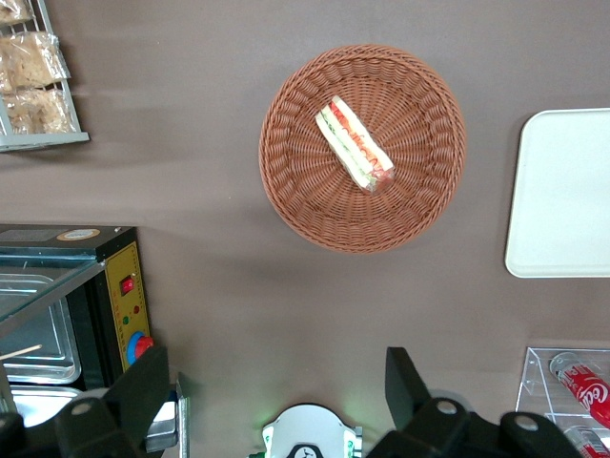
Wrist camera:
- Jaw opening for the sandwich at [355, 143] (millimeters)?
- 50 mm
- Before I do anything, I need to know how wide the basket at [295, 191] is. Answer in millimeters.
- 289 mm
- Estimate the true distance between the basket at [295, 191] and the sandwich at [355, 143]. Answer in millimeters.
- 143 mm
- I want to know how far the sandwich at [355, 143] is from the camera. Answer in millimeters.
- 479 mm
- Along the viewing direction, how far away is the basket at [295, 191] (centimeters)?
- 58.7 cm
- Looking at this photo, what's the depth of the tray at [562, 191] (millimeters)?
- 570 mm
